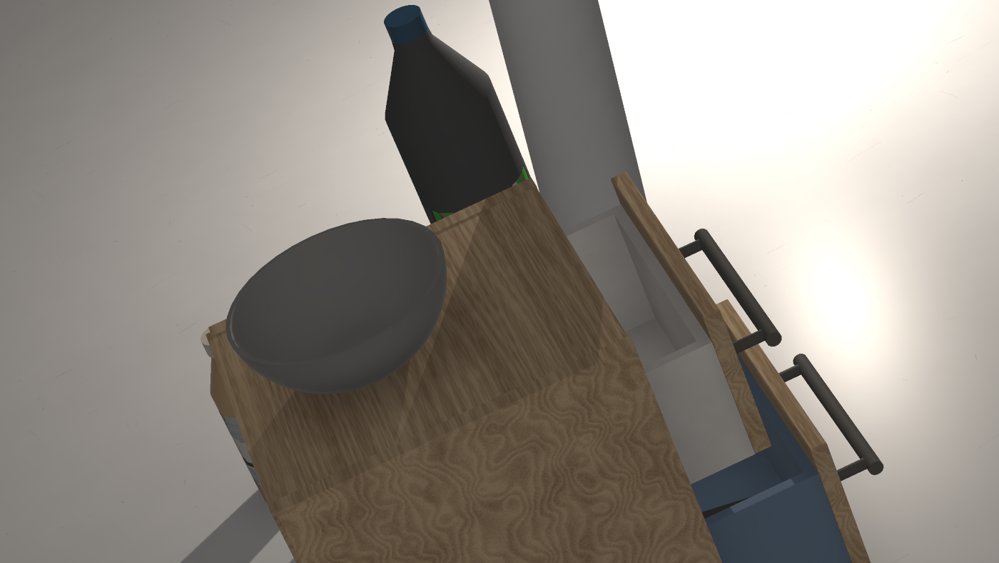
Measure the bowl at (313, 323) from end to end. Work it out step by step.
Real size: about 15.0 cm
Opposite edges: (242, 359), (445, 258)
Size in pixels = sqrt((445 - 242)^2 + (359 - 258)^2) = 227 px
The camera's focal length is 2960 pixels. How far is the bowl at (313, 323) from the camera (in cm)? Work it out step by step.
Distance from the camera = focal length * real size / size in pixels = 2960 * 15.0 / 227 = 195.6 cm
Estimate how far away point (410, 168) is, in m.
2.311
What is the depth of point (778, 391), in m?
2.028
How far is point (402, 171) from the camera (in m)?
2.708
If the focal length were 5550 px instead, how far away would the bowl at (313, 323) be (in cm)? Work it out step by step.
Distance from the camera = focal length * real size / size in pixels = 5550 * 15.0 / 227 = 366.7 cm
